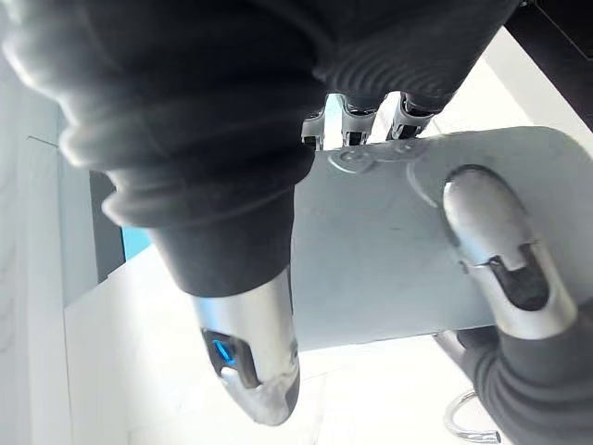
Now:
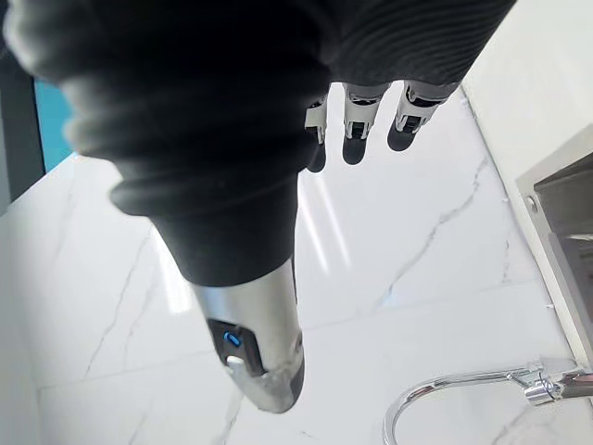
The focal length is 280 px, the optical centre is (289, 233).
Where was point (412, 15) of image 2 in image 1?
on the gripper
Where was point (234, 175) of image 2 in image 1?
on the gripper
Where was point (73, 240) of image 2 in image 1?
hidden
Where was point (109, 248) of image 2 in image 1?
hidden
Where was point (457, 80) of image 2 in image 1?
on the gripper
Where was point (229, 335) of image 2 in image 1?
on the gripper
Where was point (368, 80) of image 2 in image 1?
on the gripper
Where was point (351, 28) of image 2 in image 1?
on the gripper
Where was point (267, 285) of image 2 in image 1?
on the gripper
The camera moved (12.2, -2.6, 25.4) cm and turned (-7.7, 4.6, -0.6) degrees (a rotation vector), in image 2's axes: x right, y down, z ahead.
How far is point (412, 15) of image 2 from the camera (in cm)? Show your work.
Same point in image 1: it moves with the camera, so can't triangulate
Depth ≈ 6.6 cm
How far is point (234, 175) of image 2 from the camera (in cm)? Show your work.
Same point in image 1: it moves with the camera, so can't triangulate
Depth ≈ 5.2 cm
